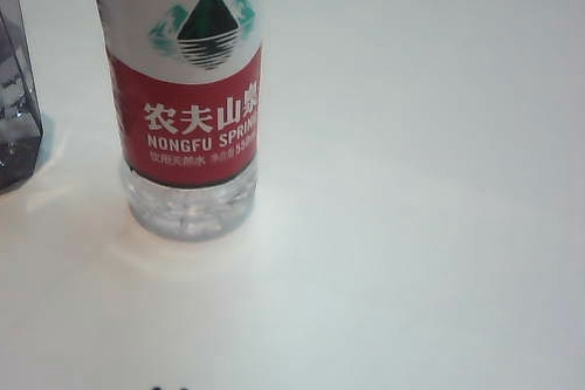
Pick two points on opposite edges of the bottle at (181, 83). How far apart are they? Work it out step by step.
Real span ≈ 5.5 cm
Endpoints: (112, 83), (259, 83)
Apparent span = 259 − 112 = 147 px
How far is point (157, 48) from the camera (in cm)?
17.7
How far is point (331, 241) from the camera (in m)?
0.248
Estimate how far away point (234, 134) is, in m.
0.209
